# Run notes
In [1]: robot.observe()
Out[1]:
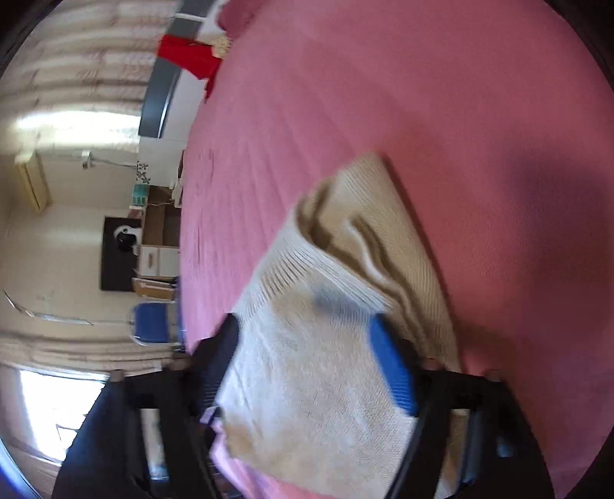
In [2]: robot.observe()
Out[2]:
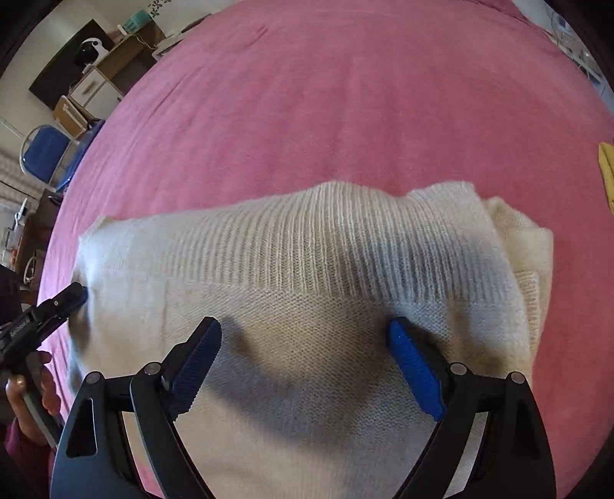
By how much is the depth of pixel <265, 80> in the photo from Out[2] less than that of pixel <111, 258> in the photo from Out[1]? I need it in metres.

1.484 m.

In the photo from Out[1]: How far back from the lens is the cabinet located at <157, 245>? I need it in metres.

1.790 m.

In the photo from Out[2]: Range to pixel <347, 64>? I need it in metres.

0.200 m.

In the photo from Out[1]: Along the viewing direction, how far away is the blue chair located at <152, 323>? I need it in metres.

1.340 m.

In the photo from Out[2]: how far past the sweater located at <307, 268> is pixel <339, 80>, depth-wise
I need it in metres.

0.078 m.

